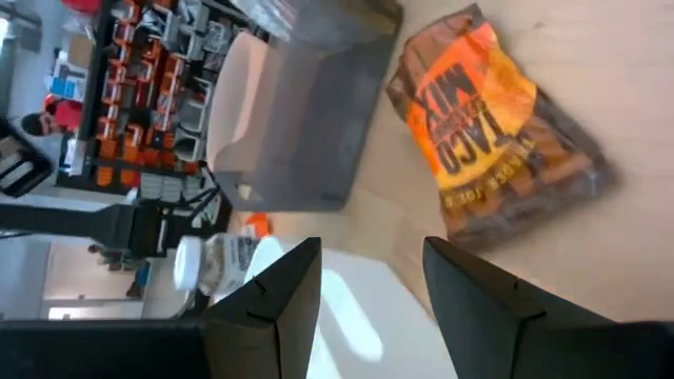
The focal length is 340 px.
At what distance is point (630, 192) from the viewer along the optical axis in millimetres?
122

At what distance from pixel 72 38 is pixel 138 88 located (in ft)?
1.134

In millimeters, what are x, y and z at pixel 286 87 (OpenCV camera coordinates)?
(-38, -76, 250)

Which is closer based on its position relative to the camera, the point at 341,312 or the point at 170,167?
the point at 341,312

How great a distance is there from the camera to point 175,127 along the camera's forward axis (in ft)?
6.480

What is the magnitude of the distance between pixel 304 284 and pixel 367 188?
0.609 ft

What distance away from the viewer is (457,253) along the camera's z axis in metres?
0.090

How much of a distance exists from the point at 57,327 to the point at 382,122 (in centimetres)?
23.8

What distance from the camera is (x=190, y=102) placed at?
1.955 metres

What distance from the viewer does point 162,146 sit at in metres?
2.023

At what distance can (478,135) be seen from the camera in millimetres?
159

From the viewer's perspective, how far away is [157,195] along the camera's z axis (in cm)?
242.9

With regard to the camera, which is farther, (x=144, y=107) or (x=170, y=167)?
(x=170, y=167)

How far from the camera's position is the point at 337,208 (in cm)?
28.1

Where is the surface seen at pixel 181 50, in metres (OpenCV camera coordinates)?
(-0.851, -0.769, 1.837)

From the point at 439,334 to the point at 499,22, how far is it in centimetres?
17.0

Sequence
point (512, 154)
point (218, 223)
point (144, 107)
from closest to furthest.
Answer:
point (512, 154) → point (218, 223) → point (144, 107)

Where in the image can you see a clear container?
(305, 105)
